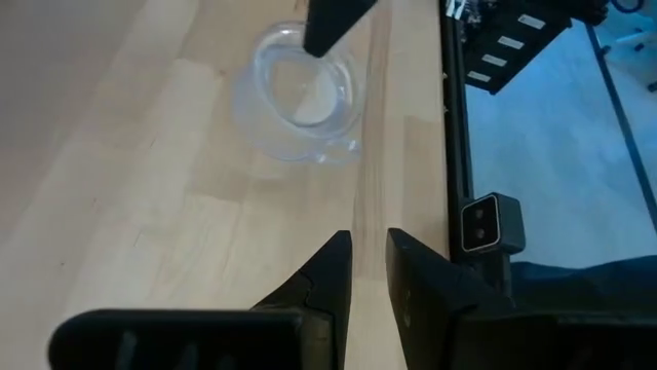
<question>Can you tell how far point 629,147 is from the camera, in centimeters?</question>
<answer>214.0</answer>
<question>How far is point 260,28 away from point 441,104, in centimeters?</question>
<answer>22.5</answer>
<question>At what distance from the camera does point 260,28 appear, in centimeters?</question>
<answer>36.1</answer>
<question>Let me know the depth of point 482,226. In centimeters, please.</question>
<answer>28.4</answer>
